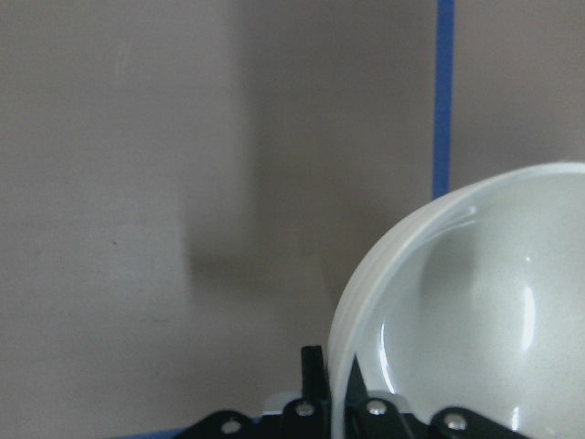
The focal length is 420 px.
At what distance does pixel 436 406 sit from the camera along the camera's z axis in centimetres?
21.3

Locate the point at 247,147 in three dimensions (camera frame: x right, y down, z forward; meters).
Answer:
(-0.025, -0.038, 0.219)

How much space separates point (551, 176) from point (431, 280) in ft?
0.233

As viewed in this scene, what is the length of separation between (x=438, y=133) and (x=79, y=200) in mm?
193

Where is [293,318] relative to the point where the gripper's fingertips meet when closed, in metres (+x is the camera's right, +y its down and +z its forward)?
(-0.013, -0.003, 0.075)

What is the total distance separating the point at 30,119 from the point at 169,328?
0.398 feet

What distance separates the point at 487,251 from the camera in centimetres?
20.3

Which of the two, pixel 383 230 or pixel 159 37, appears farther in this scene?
pixel 383 230

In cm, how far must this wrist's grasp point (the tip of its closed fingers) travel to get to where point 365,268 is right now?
4.2

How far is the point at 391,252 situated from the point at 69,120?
16.1 centimetres

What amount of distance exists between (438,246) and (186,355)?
14.1 centimetres

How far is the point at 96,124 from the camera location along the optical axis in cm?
20.3

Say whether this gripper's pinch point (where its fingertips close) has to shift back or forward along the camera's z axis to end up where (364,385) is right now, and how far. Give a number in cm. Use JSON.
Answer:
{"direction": "back", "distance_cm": 3.2}

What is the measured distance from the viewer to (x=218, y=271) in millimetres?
224

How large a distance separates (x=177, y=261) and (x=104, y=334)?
0.170 ft

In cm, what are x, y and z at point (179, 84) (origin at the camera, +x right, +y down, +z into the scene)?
(-5.7, -6.7, 20.9)

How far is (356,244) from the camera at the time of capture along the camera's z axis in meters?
0.238

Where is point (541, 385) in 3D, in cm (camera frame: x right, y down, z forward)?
(11.9, 7.9, 20.4)

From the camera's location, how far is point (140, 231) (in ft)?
0.700

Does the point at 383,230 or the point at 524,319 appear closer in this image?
the point at 524,319

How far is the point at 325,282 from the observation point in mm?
236

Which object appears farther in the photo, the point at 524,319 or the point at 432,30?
the point at 432,30

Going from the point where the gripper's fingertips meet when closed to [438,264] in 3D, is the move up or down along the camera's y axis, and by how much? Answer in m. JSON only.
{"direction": "up", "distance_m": 0.036}

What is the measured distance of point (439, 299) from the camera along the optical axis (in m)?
0.212

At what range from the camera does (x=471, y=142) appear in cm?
24.6
